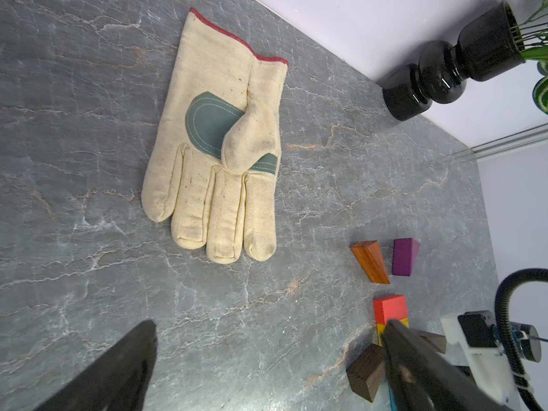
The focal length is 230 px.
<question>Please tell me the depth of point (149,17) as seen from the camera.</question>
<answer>235 mm.</answer>
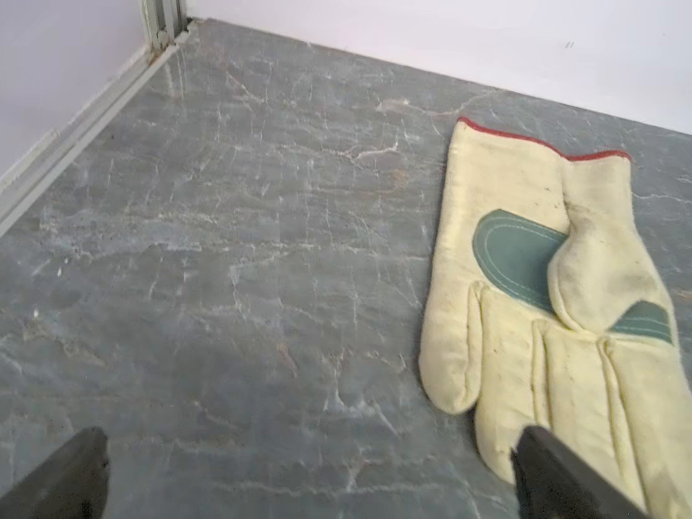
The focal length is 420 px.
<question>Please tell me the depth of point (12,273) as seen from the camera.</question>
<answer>212 mm.</answer>
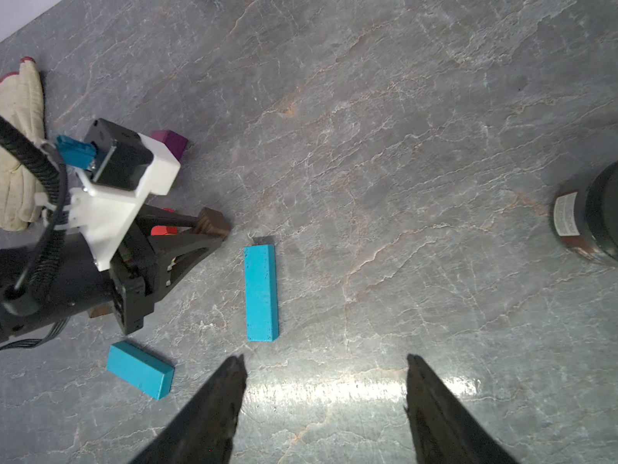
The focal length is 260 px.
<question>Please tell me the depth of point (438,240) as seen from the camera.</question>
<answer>231 mm.</answer>
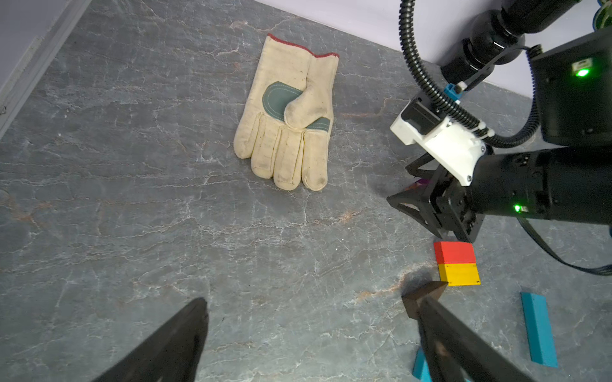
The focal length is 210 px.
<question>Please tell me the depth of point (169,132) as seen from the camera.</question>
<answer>288 mm.</answer>
